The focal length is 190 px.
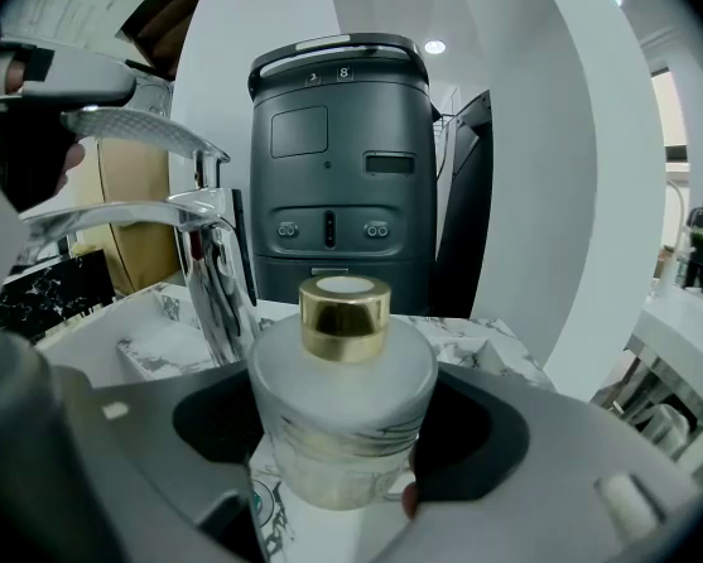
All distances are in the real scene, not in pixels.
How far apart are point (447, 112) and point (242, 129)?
5.523m

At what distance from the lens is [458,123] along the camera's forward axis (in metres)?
0.547

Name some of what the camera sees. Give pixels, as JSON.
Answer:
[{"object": "chrome faucet", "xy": [201, 224]}, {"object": "white marble sink counter", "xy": [504, 335]}, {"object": "frosted glass bottle", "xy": [343, 388]}]

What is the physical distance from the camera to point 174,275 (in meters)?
0.487

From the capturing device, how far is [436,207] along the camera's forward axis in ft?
1.489

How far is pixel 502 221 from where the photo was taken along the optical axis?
0.283 meters

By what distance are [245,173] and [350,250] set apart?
554 mm

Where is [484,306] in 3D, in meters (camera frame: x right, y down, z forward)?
(0.269, 0.053, 0.346)

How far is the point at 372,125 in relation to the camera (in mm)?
355

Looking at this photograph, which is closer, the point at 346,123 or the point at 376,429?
the point at 376,429

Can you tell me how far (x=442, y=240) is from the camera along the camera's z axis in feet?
2.451

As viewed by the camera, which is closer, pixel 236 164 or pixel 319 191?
pixel 319 191

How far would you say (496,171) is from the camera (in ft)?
0.921

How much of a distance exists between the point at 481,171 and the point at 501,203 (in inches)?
12.43

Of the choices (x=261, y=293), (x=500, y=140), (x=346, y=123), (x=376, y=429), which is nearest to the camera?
(x=376, y=429)

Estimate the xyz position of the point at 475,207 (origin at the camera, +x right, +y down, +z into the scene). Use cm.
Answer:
(39.6, -23.0, 52.4)

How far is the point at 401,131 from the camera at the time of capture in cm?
36.1

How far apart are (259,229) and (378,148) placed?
366 millimetres
